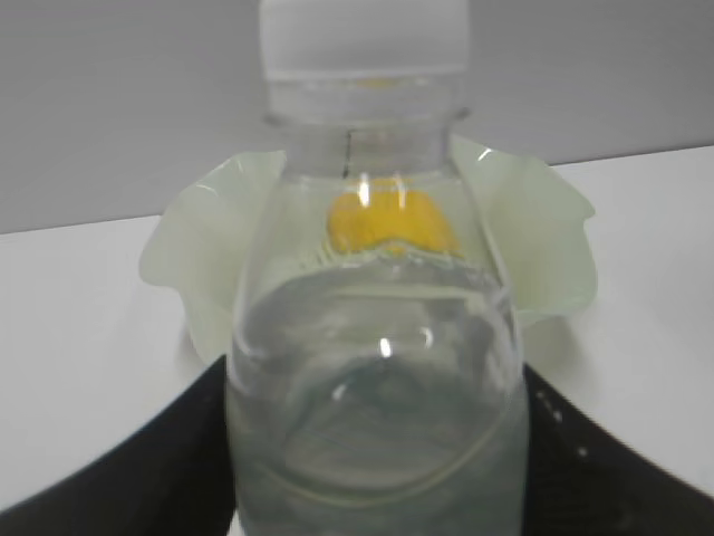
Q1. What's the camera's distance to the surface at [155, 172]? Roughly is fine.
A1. 0.37 meters

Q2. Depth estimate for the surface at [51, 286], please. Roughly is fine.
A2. 0.32 meters

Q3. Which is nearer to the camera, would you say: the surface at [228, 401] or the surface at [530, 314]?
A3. the surface at [228, 401]

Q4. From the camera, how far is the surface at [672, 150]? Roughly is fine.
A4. 0.44 meters

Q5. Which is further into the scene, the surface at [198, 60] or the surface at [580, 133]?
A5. the surface at [580, 133]

